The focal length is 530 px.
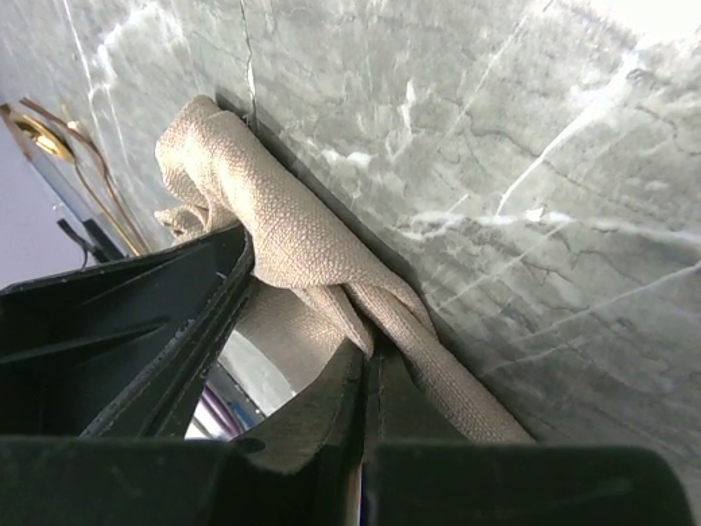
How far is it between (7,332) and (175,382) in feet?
0.182

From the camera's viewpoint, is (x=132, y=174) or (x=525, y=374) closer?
(x=525, y=374)

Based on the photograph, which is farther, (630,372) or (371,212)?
(371,212)

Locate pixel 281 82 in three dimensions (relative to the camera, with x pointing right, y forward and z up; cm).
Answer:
(-1.6, 12.9, 4.3)

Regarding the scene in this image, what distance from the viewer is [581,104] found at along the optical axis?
0.070 meters

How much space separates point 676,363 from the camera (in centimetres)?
7.9

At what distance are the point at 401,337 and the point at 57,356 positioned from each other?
0.335 ft

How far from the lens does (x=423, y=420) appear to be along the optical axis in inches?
3.37

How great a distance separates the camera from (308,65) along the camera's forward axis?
0.382 feet

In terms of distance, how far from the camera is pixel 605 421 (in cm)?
10.0

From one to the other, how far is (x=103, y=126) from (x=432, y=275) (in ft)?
0.794

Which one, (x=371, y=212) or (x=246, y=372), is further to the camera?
(x=246, y=372)

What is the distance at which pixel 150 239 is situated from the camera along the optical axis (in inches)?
14.65

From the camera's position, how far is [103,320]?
166 millimetres

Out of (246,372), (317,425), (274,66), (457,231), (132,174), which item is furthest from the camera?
(246,372)

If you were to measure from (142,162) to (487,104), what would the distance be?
229mm

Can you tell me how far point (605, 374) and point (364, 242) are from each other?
6.7 centimetres

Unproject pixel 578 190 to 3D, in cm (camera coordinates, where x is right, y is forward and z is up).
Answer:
(3.4, 7.8, 1.1)

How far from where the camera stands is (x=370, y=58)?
0.100 m

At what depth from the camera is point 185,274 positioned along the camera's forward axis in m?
0.162

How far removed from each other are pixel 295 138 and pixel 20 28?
0.914 feet

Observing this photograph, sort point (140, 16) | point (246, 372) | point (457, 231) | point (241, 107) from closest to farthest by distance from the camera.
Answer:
point (457, 231)
point (241, 107)
point (140, 16)
point (246, 372)

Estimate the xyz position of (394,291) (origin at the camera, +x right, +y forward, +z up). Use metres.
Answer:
(0.011, 0.125, -0.007)
